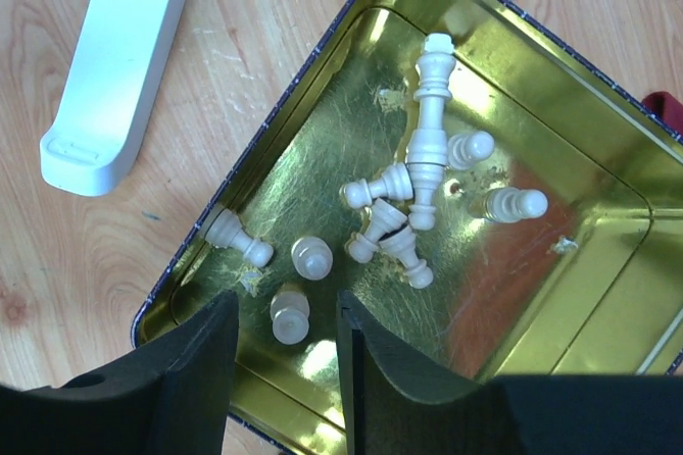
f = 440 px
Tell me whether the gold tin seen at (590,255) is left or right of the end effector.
Right, that's it.
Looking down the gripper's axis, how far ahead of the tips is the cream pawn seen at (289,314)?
Approximately 0.6 cm.
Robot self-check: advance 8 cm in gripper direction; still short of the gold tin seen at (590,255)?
no
